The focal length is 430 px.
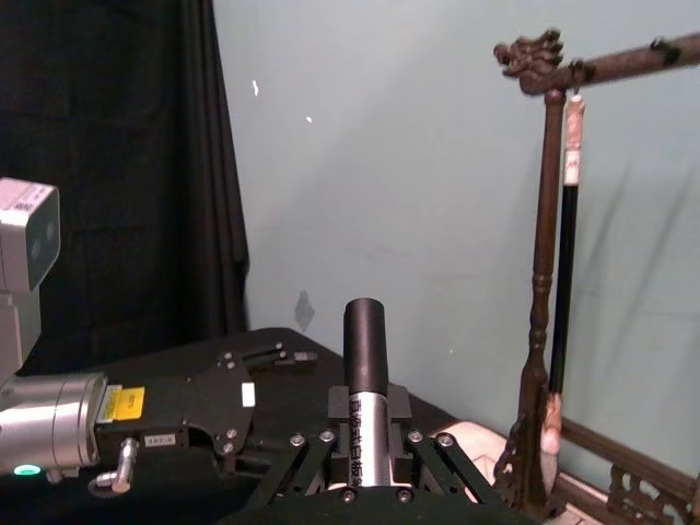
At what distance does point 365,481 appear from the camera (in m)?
0.139

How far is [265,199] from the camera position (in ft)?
2.762

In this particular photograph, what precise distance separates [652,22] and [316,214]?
491mm

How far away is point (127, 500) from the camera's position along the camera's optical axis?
0.385 metres

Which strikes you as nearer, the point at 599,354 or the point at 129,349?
the point at 599,354

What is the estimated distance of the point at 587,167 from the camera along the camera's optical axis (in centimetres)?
36.2

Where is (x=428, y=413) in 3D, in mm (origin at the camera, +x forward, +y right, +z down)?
(516, 97, 182)

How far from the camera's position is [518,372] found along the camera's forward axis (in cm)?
44.5

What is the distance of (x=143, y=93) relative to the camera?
826mm

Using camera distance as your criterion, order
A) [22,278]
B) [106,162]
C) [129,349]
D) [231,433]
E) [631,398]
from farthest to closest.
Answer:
[129,349]
[106,162]
[631,398]
[231,433]
[22,278]

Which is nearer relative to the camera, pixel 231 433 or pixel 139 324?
pixel 231 433

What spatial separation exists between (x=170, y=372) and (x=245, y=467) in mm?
435

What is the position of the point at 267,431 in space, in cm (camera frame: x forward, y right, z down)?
(49.1, -9.1, 19.3)

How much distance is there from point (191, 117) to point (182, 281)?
339mm

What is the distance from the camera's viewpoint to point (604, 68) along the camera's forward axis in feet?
0.801

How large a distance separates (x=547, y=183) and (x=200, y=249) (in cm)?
73.8

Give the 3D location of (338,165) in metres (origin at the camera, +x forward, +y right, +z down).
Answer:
(0.642, -0.013, -0.145)

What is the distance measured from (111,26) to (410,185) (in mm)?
653

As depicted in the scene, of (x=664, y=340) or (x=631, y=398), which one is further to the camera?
(x=631, y=398)

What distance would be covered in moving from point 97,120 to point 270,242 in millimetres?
381

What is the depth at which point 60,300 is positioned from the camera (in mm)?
772

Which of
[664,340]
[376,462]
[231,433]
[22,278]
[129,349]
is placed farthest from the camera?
[129,349]

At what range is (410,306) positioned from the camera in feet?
1.862
